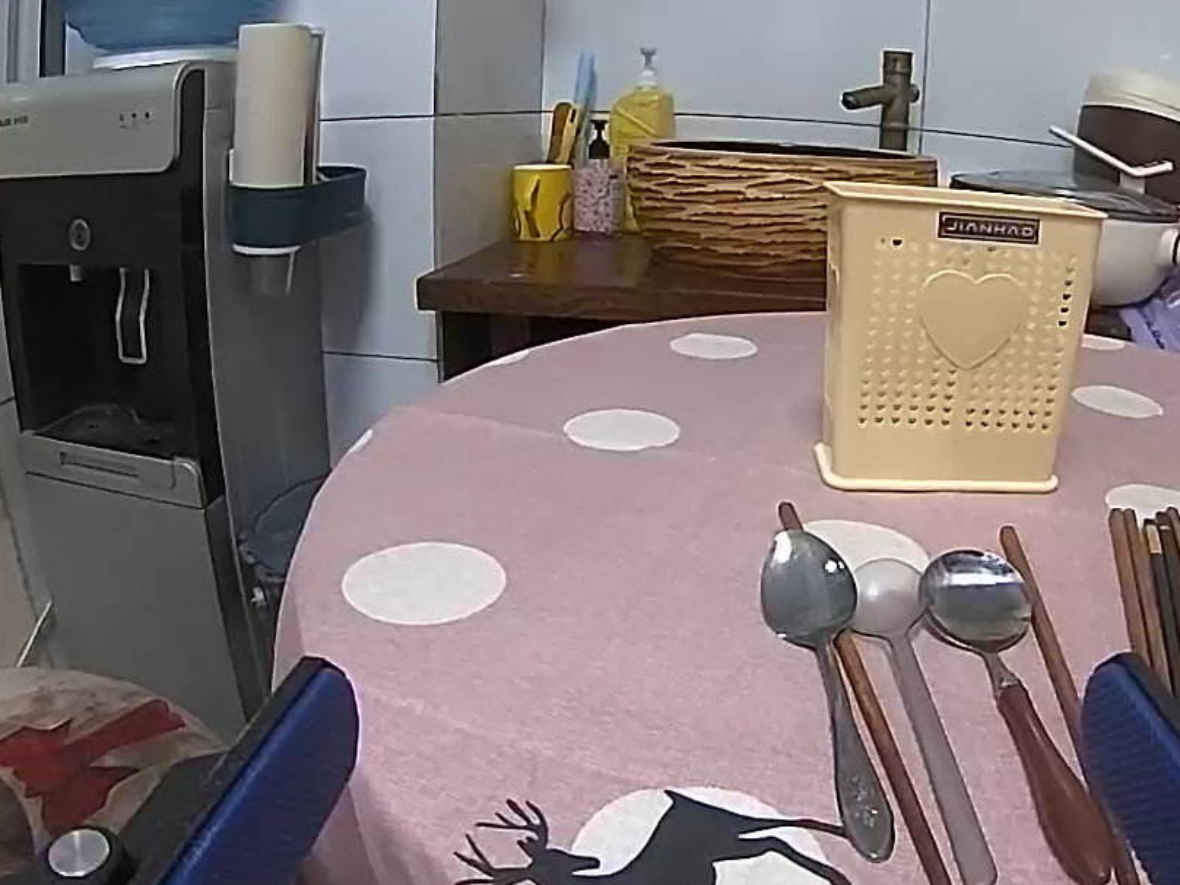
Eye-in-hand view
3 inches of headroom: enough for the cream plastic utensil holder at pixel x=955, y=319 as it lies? No.
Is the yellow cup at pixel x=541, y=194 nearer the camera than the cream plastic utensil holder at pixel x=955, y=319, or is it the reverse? The cream plastic utensil holder.
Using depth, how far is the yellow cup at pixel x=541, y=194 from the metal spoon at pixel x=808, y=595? 38.6 inches.
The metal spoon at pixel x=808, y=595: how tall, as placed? 1.0 inches.
